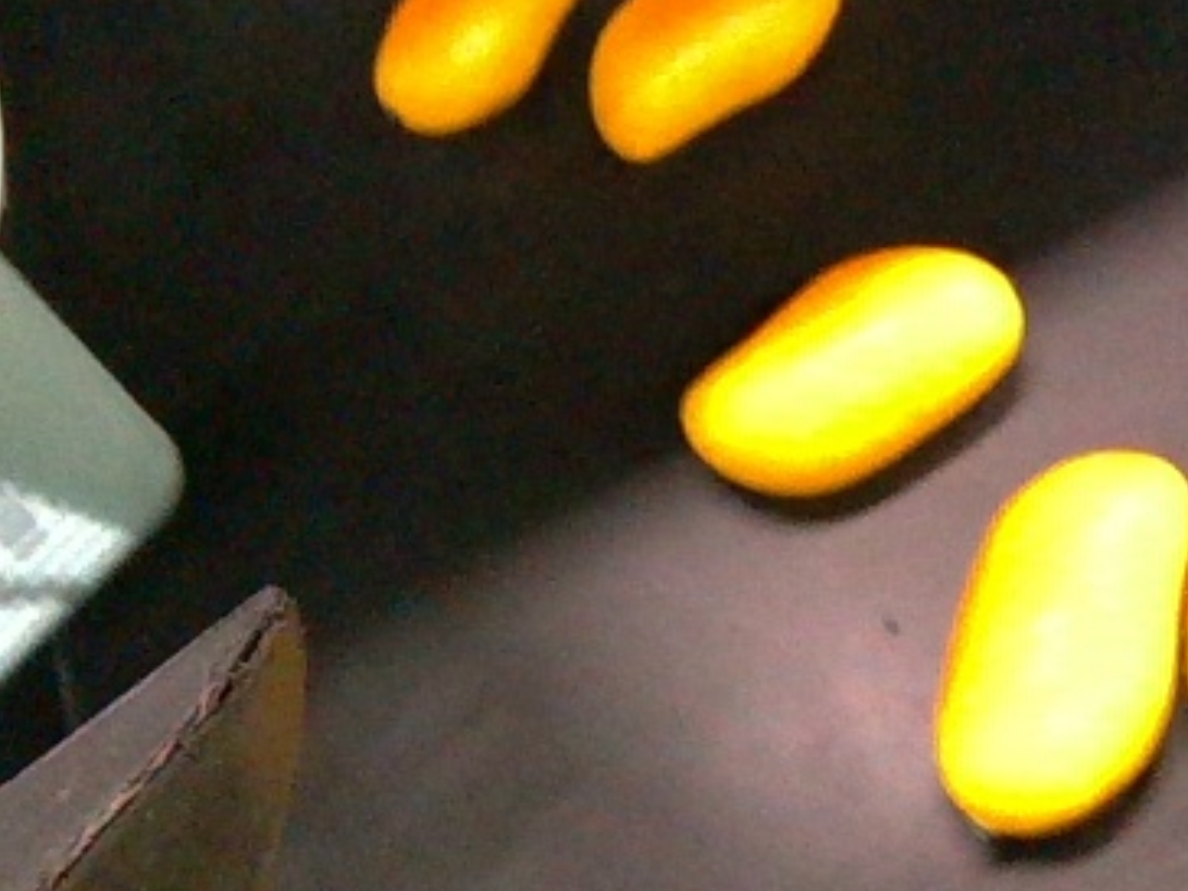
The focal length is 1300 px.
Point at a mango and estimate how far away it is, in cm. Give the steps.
Position in the image: (850, 367)
Endpoints: (719, 475), (995, 267)
Apparent span = sqrt((995 - 719)**2 + (475 - 267)**2) = 346 px
True span ~ 10.6 cm
Distance = focal length * true span / apparent span = 1300 * 10.6 / 346 = 39.8 cm
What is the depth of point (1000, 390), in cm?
41.3
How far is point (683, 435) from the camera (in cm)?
43.1
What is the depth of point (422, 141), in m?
0.52
